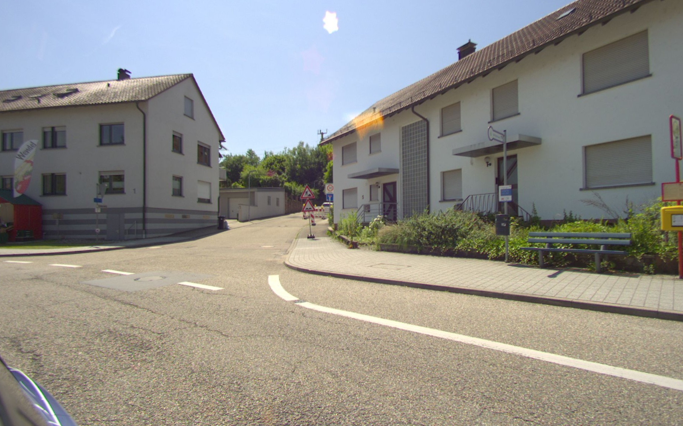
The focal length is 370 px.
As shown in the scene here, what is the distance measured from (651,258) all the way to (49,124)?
28.9 metres

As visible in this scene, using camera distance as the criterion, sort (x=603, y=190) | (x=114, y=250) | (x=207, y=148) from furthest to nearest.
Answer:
1. (x=207, y=148)
2. (x=114, y=250)
3. (x=603, y=190)

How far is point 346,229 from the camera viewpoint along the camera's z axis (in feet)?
57.3

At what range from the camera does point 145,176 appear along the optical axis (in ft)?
70.1

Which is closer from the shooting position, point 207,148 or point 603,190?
point 603,190

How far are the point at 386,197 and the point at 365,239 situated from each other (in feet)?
14.7

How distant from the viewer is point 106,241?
21.6m

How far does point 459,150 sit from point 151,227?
17.5m

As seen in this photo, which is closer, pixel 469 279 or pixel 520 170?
pixel 469 279

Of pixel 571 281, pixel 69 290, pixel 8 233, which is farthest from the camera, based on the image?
pixel 8 233

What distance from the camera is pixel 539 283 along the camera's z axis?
6943mm

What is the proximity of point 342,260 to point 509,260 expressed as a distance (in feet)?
15.1

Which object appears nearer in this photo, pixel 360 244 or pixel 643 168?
pixel 643 168

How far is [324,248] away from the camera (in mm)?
16343

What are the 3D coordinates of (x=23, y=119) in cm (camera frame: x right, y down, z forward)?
(-1950, -561, 2287)

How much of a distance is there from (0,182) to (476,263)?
28.2 meters

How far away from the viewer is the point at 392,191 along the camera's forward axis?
64.1ft

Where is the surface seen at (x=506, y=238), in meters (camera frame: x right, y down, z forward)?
(4.41, 0.66, 9.99)

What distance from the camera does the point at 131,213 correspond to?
2140 centimetres

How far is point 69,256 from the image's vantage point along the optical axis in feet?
49.5

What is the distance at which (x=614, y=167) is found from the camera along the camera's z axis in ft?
35.0

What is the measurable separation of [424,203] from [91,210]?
1904cm

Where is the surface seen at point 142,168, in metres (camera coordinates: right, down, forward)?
(-11.42, -2.50, 21.44)
